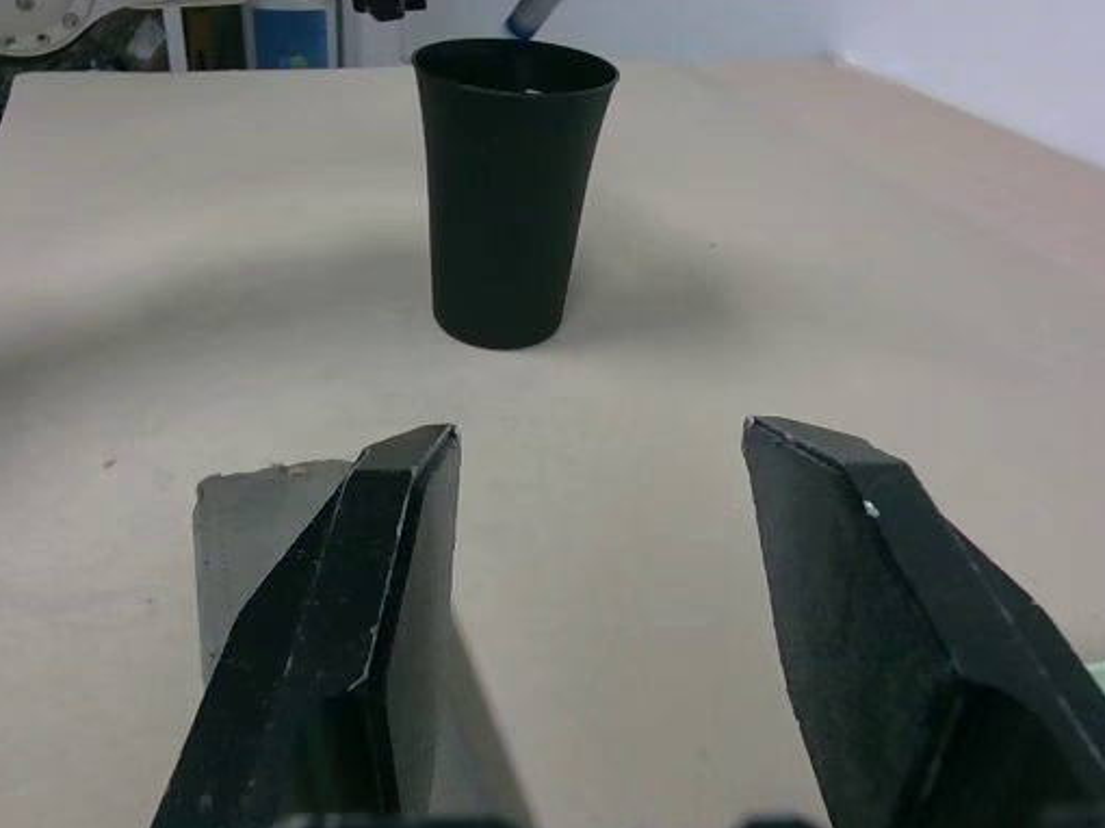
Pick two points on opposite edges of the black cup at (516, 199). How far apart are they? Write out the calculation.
Actual size ≈ 12.3 cm
Edge pixels: (516, 42), (516, 347)
Apparent size = 347 − 42 = 305 px
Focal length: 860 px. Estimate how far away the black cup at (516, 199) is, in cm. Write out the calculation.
Distance from the camera = focal length × actual size ÷ apparent size = 860 × 12.3 ÷ 305 = 34.7 cm
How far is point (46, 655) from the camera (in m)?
0.217
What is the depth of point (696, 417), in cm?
33.0
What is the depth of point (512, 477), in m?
0.288
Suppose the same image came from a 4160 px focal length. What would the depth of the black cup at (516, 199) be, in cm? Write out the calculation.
Distance from the camera = focal length × actual size ÷ apparent size = 4160 × 12.3 ÷ 305 = 167.8 cm
